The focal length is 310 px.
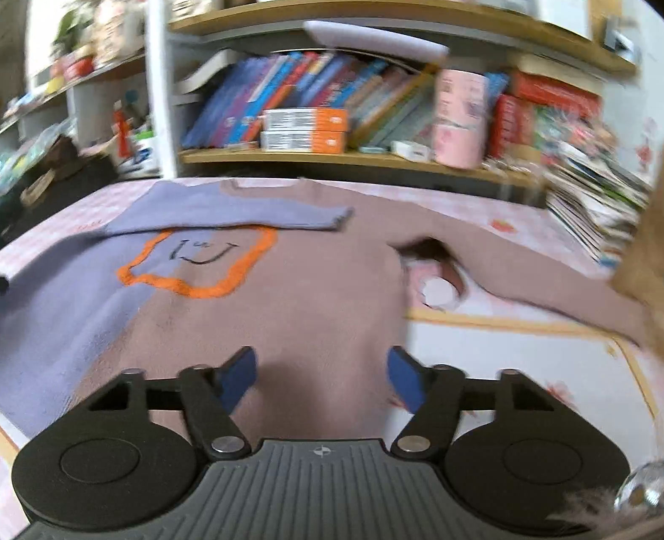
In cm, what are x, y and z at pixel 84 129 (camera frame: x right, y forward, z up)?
(-71.5, 64.1, 41.8)

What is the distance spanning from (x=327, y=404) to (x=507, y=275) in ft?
0.693

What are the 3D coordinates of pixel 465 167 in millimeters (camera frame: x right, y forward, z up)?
(218, 465, 168)

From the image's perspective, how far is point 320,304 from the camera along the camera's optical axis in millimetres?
223

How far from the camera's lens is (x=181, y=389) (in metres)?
0.075

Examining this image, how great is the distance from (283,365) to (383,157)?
42.9 centimetres

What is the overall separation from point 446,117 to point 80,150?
3.070 ft

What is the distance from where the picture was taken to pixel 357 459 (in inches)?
2.03

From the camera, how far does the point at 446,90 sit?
0.418 m

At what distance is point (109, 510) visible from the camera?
0.030 m

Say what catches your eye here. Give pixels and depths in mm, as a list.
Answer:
- bookshelf (352, 156): 510 mm
- sweater (289, 300): 224 mm

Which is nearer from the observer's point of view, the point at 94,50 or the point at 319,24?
the point at 319,24

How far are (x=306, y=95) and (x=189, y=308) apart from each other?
483 millimetres

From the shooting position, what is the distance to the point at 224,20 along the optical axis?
43.6cm

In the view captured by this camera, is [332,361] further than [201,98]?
No

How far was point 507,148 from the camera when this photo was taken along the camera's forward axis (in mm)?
508

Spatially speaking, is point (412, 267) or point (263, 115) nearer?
point (412, 267)

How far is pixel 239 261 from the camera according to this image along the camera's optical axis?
26.8 centimetres
